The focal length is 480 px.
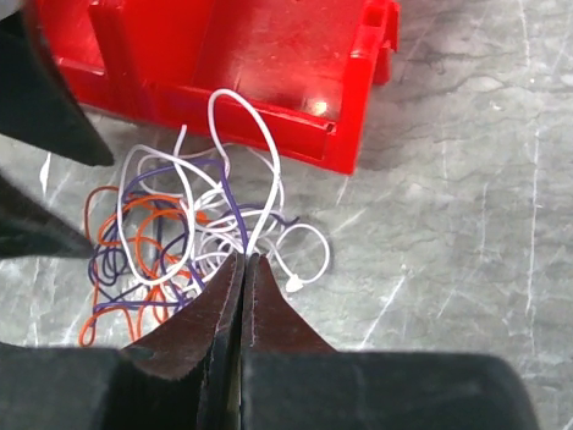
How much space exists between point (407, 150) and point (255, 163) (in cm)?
8.2

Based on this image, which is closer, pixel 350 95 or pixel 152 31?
pixel 350 95

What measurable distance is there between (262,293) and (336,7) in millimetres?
204

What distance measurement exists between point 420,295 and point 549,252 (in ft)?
0.209

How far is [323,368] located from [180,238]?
0.255 metres

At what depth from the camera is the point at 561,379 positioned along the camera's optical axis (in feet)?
0.764

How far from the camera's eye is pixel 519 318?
0.238 m

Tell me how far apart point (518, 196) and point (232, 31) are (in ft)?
0.583

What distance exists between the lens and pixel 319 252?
26.1cm

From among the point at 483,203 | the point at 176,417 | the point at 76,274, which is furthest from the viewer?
the point at 76,274

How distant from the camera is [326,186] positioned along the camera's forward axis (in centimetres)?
26.1

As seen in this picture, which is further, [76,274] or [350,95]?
[76,274]

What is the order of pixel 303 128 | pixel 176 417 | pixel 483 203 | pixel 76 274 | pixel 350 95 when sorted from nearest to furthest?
pixel 176 417, pixel 350 95, pixel 303 128, pixel 483 203, pixel 76 274

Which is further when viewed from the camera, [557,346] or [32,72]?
[557,346]

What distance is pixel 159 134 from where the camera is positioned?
11.26 inches

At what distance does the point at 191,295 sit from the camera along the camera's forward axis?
0.276m

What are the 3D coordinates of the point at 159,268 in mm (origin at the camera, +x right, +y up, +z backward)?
(-76, -32, -283)

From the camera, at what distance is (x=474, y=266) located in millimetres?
243

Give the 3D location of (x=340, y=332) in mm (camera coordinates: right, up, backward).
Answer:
(28, -63, -258)

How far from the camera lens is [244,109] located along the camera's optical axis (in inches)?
8.92

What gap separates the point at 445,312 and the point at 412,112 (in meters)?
0.103

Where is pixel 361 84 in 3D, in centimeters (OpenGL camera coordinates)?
(2.9, 5.2, -19.1)

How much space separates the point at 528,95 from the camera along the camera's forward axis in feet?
0.785
